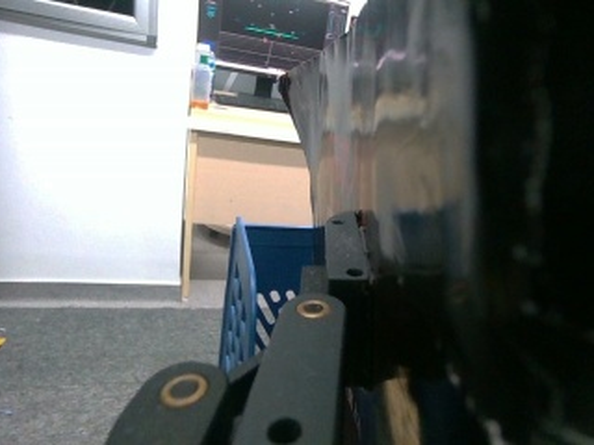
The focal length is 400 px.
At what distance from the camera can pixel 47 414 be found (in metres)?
1.11

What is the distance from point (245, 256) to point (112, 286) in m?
1.55

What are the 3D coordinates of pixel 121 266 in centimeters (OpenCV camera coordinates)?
(-65.4, 16.4, 155.8)

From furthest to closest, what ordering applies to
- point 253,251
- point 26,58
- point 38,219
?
point 38,219 → point 26,58 → point 253,251

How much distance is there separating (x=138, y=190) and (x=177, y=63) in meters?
0.45

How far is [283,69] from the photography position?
71.56 inches

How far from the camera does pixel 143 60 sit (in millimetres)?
1294

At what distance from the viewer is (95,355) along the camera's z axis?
133.2 cm

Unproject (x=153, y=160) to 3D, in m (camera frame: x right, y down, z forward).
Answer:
(-0.492, -0.214, 1.424)

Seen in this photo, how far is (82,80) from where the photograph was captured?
1.28 m

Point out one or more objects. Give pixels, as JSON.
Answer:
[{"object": "glossy pages", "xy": [416, 167]}]

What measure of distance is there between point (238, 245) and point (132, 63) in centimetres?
127.5

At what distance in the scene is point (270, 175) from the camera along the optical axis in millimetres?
1542

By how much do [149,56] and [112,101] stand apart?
0.606 feet

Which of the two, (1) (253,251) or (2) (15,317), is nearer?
(1) (253,251)

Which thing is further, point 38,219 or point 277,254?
point 38,219

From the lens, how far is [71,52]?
4.082 ft

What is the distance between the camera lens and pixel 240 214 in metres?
1.59
